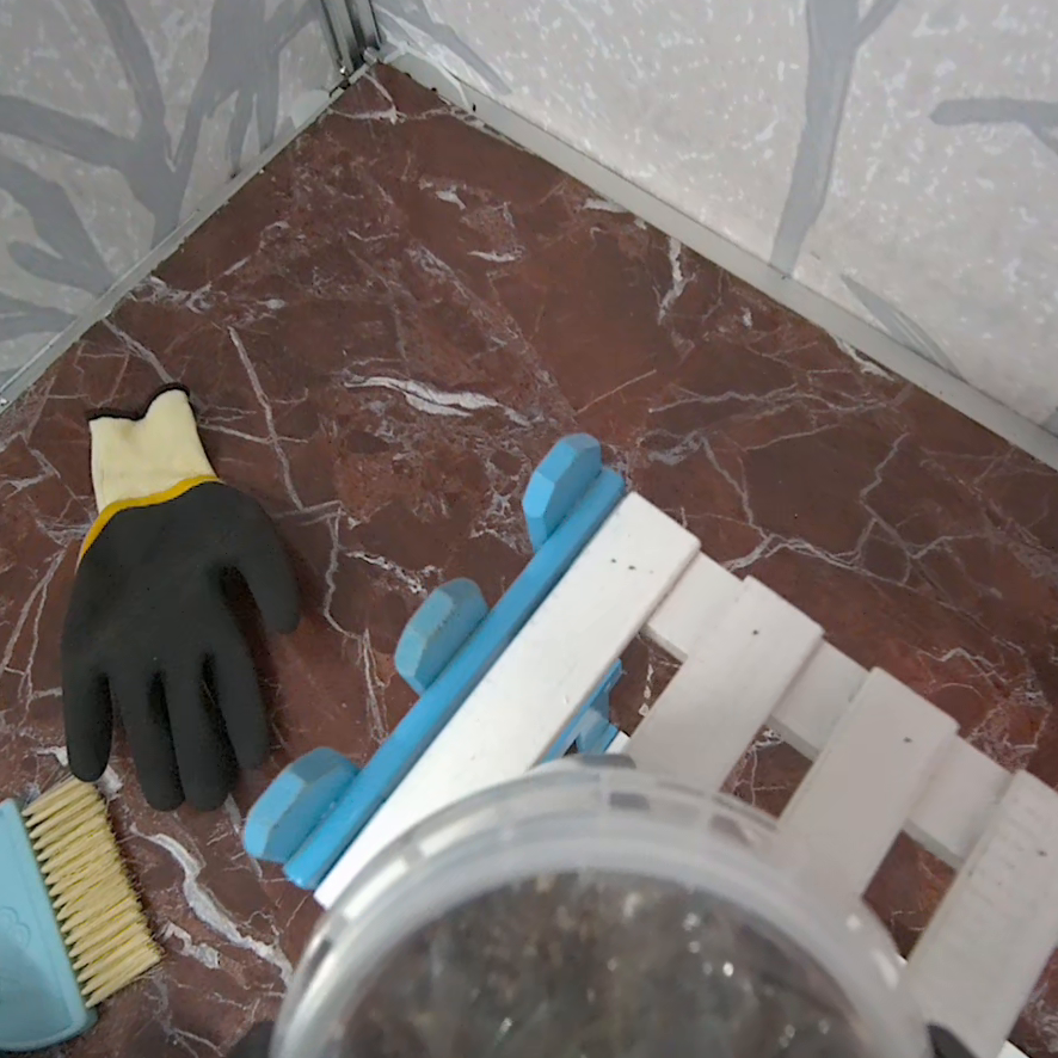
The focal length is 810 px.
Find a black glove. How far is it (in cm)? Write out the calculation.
Pixel: (173, 641)
Opposite edges: (157, 808), (204, 445)
Apparent size = √((204 − 157)² + (808 − 445)²) = 366 px
Real size ≈ 20.3 cm
Depth = focal length × real size ÷ apparent size = 810 × 20.3 ÷ 366 = 44.9 cm
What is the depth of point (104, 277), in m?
0.602
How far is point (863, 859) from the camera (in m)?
0.152
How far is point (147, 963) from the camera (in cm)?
40.2
